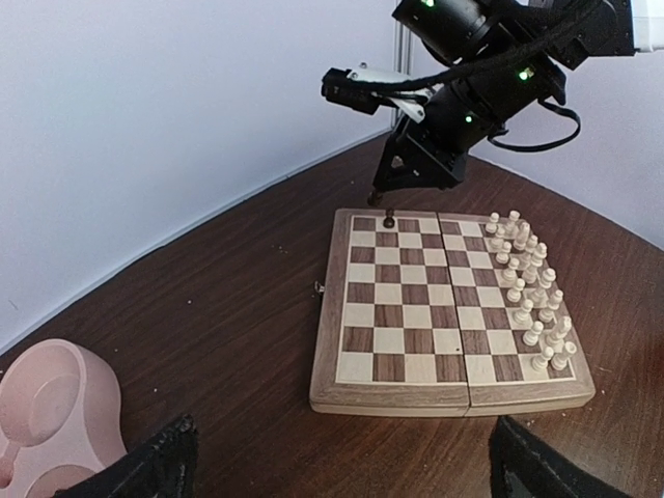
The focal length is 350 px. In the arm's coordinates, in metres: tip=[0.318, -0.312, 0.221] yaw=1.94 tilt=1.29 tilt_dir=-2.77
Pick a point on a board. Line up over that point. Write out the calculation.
Board: at (420, 334)
Going straight down, the gripper lands: below the image
Offset right in the image ~ 0.073 m
Offset up in the image ~ 0.171 m
Image right, in the arm's axes = (cos(yaw), sin(yaw)) = (cos(1.94), sin(1.94)) = (-0.361, 0.933)
Image up, in the arm's axes = (-sin(yaw), cos(yaw)) = (-0.933, -0.361)
Move = offset right * image right + offset up * image up = 0.073 * (-0.361, 0.933) + 0.171 * (-0.933, -0.361) = (-0.186, 0.006) m
Target = tip + move = (0.318, -0.312) + (-0.186, 0.006) = (0.132, -0.306) m
Length of the move = sqrt((-0.186)**2 + 0.006**2) = 0.186 m
Lined up before the move (within 0.02 m)? 0.186 >= 0.02, so no
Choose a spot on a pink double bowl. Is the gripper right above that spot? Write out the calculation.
Pink double bowl: at (60, 436)
Going straight down, the gripper lands: below the image
Offset right in the image ~ -0.256 m
Offset up in the image ~ 0.022 m
Image right, in the arm's axes = (cos(yaw), sin(yaw)) = (cos(1.94), sin(1.94)) = (-0.361, 0.933)
Image up, in the arm's axes = (-sin(yaw), cos(yaw)) = (-0.933, -0.361)
Move = offset right * image right + offset up * image up = -0.256 * (-0.361, 0.933) + 0.022 * (-0.933, -0.361) = (0.072, -0.247) m
Target = tip + move = (0.318, -0.312) + (0.072, -0.247) = (0.390, -0.559) m
Length of the move = sqrt(0.072**2 + (-0.247)**2) = 0.257 m
Lined up (within 0.02 m)? 0.257 >= 0.02, so no
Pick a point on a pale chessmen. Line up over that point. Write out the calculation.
Pale chessmen: at (561, 358)
Going straight down, the gripper lands: below the image
Offset right in the image ~ 0.214 m
Offset up in the image ~ 0.123 m
Image right, in the arm's axes = (cos(yaw), sin(yaw)) = (cos(1.94), sin(1.94)) = (-0.361, 0.933)
Image up, in the arm's axes = (-sin(yaw), cos(yaw)) = (-0.933, -0.361)
Move = offset right * image right + offset up * image up = 0.214 * (-0.361, 0.933) + 0.123 * (-0.933, -0.361) = (-0.192, 0.155) m
Target = tip + move = (0.318, -0.312) + (-0.192, 0.155) = (0.126, -0.157) m
Length of the move = sqrt((-0.192)**2 + 0.155**2) = 0.247 m
Lined up before the move (within 0.02 m)? 0.247 >= 0.02, so no
